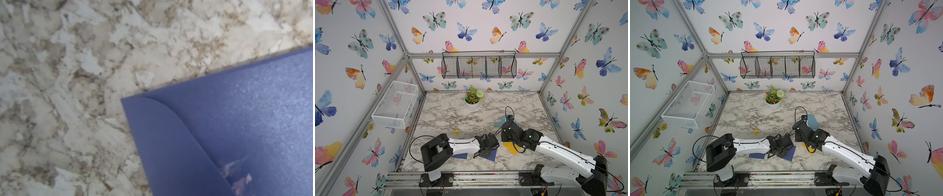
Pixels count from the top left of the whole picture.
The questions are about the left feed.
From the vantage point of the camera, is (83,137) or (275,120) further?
(83,137)

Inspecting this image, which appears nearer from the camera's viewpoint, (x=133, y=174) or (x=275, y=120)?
(x=275, y=120)

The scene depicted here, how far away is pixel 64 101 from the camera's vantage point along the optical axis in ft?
0.319

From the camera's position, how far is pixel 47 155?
10.4cm

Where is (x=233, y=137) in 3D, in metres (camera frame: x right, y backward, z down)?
(0.030, -0.078, 0.015)

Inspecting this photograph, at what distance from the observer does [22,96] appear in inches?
4.01

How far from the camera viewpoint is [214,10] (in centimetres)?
7.5

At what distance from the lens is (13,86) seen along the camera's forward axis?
0.335 feet

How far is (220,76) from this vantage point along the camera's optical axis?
7.7cm

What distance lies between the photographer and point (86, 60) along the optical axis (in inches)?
3.61

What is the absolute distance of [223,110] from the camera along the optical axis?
78 millimetres

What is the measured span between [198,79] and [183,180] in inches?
1.51

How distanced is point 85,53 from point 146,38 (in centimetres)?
2.5

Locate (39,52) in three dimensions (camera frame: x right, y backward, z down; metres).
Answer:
(-0.043, -0.097, -0.016)

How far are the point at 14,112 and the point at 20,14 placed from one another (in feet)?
0.119

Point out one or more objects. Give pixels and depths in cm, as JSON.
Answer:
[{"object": "blue envelope", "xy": [298, 155], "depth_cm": 7.1}]

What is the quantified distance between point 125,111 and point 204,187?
4.2cm
